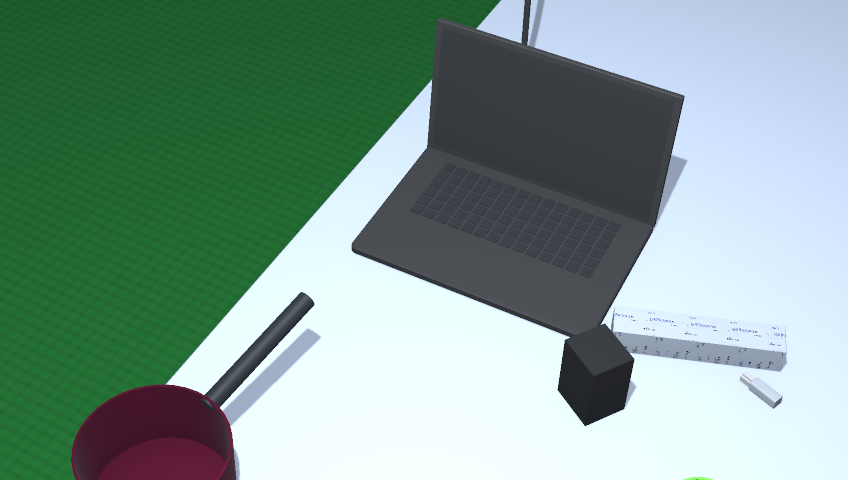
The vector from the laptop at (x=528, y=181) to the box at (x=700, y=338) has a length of 1.2 feet.
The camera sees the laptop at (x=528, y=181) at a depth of 6.0 feet.
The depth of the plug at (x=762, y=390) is 5.2 feet.
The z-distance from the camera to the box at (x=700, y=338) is 5.3 feet.
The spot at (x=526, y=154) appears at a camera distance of 5.9 feet.
